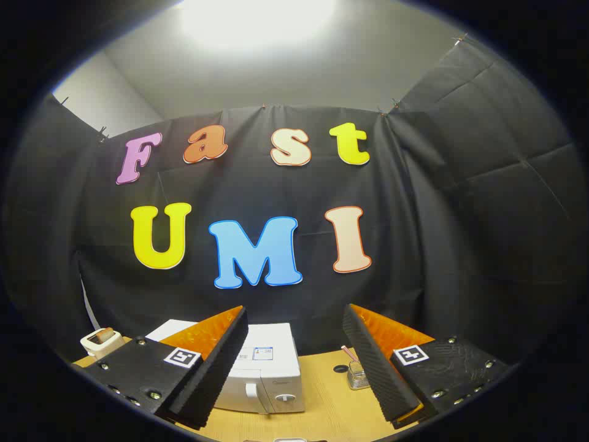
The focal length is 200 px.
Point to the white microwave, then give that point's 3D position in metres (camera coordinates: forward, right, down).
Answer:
(267,374), at (0.268, -0.052, 0.331)

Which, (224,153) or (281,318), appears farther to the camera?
(224,153)

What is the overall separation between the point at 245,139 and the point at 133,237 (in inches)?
28.66

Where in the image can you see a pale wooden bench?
(329, 405)

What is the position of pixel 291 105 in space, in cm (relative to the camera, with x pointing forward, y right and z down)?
(93.6, -2.1, -73.3)

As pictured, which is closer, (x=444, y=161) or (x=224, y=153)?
(x=444, y=161)

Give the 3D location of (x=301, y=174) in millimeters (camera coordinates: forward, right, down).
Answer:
(831, 29, -229)

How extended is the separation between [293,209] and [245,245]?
24.8 cm

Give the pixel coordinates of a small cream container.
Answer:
(99, 342)

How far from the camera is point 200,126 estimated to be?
84.8cm

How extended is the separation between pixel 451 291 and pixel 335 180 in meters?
0.720

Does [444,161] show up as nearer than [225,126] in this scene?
Yes

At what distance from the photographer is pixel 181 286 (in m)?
0.677

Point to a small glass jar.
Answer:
[356, 374]

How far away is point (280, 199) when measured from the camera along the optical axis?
2.606 ft

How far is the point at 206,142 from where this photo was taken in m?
0.828

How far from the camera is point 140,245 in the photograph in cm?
68.4

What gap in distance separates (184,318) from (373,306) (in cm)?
79.9

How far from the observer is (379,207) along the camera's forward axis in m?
0.817

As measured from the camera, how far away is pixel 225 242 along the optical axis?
0.734 m

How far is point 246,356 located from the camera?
338 mm
